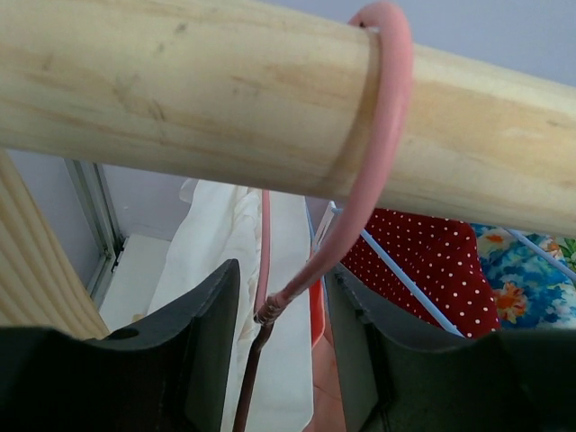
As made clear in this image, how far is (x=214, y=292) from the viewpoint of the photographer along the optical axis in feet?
0.326

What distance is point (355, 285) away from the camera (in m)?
0.108

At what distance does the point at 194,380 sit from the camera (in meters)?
0.071

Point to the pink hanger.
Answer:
[389,135]

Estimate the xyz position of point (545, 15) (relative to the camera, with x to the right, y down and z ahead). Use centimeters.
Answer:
(19.5, -15.5, 26.5)

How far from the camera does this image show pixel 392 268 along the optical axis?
0.355 metres

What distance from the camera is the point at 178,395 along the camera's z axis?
0.063m

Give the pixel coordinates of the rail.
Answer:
[181, 100]

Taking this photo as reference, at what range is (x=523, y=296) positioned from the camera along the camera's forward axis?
34.3 cm

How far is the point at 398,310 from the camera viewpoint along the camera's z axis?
0.292 feet

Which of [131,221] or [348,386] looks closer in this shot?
[348,386]

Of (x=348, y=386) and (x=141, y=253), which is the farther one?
(x=141, y=253)

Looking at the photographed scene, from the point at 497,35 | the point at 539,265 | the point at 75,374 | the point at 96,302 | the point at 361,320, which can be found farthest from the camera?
the point at 96,302

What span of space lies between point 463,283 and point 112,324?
0.502m

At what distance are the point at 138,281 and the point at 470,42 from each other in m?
0.562

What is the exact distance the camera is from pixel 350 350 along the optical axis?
91mm

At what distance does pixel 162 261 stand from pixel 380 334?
1.967ft

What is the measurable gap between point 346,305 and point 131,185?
0.490 metres

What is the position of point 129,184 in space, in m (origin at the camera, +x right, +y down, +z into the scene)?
(-0.235, -0.052, 0.512)
